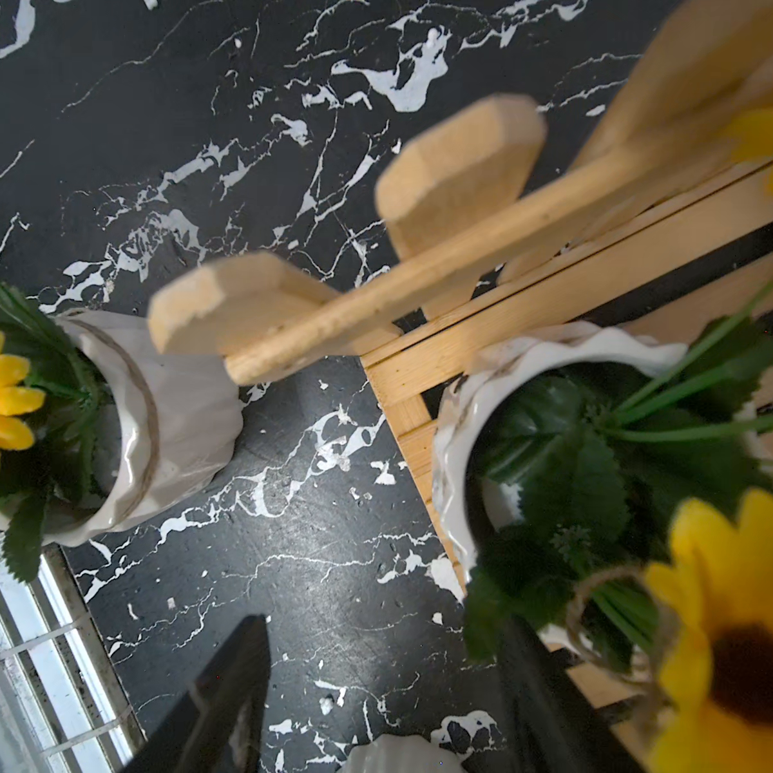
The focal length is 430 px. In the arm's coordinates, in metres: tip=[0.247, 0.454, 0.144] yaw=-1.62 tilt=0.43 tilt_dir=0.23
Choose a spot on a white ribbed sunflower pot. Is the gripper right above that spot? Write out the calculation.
White ribbed sunflower pot: at (176, 393)
Spot straight below the gripper: (414, 494)
Offset right in the image ~ -0.099 m
Offset up in the image ~ 0.045 m
Image right, in the arm's axes = (cos(yaw), sin(yaw)) = (cos(-1.62), sin(-1.62)) = (-0.049, -0.999)
Image up, in the arm's axes = (-sin(yaw), cos(yaw)) = (0.999, -0.049)
Move = offset right * image right + offset up * image up = -0.099 * (-0.049, -0.999) + 0.045 * (0.999, -0.049) = (0.050, 0.097) m
Goal = tip + move = (0.247, 0.454) + (0.050, 0.097) = (0.297, 0.551) m
Distance to move = sqrt(0.050**2 + 0.097**2) = 0.109 m
Lined up (within 0.02 m)? 0.109 >= 0.02, so no
